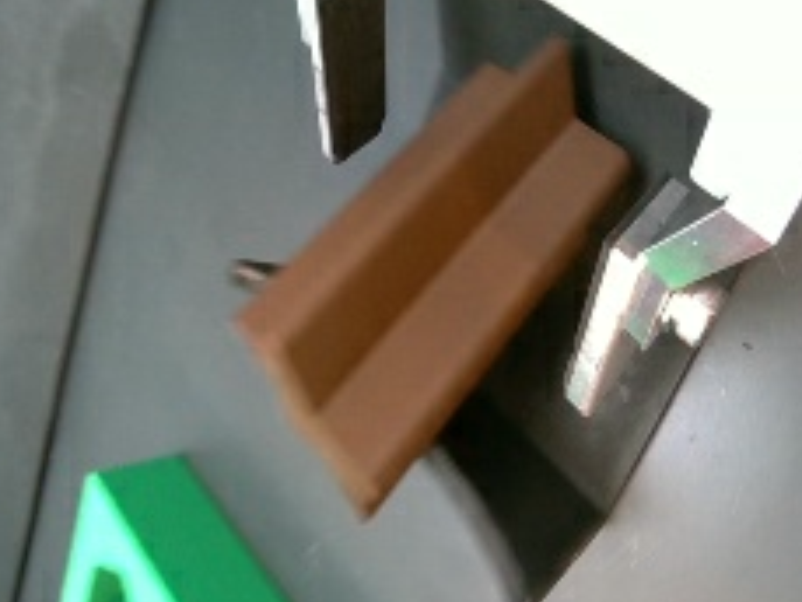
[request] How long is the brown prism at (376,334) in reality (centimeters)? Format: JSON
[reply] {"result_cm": 10.2}
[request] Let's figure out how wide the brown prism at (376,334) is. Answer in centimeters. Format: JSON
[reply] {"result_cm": 5.3}
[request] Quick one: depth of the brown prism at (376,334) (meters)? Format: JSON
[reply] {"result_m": 0.130}
